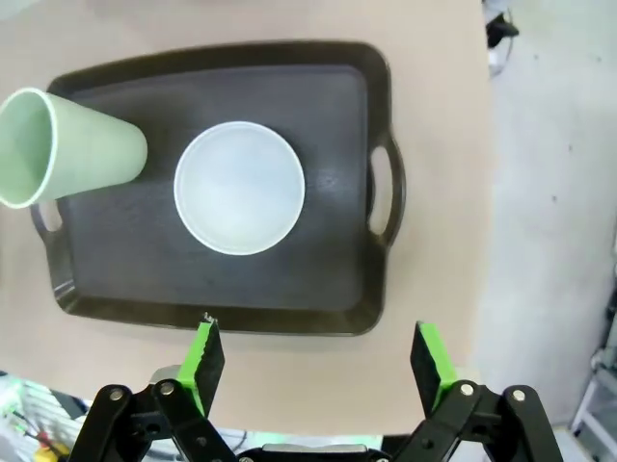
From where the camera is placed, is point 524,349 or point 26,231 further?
point 524,349

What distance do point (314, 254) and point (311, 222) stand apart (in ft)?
0.10

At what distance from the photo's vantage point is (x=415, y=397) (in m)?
0.39

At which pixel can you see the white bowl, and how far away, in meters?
[240, 188], 0.328 meters

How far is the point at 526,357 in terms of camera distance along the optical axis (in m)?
1.36

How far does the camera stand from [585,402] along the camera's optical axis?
137.7 cm

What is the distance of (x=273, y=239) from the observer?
299 mm

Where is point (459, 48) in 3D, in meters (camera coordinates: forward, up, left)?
(0.312, 0.202, -0.156)

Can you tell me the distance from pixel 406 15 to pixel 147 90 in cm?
28.6

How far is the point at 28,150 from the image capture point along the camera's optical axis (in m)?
0.22

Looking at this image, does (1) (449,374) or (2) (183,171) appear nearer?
(1) (449,374)

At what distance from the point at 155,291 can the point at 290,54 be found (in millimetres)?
288

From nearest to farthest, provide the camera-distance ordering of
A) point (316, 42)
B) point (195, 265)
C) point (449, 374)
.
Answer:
point (449, 374) → point (316, 42) → point (195, 265)

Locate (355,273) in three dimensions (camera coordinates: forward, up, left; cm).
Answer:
(35.1, -3.6, -4.3)

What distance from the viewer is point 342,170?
0.33 metres

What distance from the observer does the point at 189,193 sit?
0.31 m

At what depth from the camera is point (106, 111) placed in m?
0.33

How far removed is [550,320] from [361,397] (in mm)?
1413
